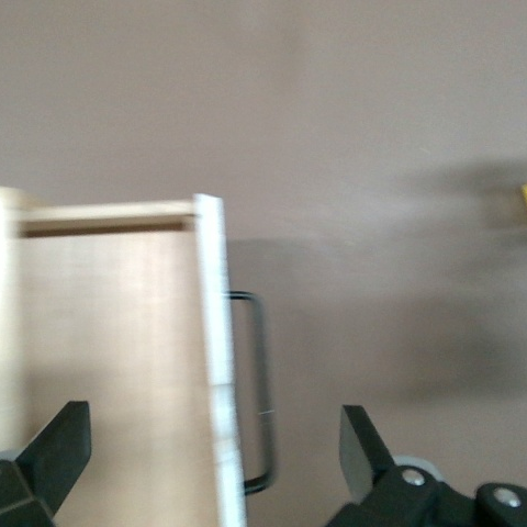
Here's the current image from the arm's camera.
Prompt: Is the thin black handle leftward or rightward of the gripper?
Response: Right

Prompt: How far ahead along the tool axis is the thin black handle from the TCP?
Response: 30.1 centimetres

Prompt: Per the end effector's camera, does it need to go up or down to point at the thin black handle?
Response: Down

